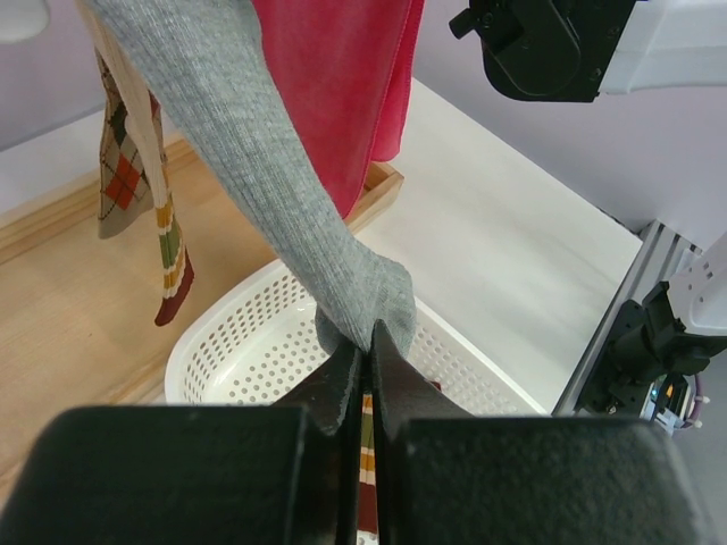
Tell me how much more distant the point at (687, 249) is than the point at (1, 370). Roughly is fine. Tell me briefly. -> Looks like 32 centimetres.
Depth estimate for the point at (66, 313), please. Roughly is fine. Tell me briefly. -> Estimated at 45 centimetres.
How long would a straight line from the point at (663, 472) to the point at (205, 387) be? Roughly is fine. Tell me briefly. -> Best guess: 45 centimetres.
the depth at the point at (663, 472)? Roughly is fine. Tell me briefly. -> Roughly 3 centimetres from the viewpoint.
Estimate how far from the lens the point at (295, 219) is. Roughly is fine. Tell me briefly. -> I'd say 11 centimetres.
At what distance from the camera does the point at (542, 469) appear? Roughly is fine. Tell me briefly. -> 3 centimetres from the camera.
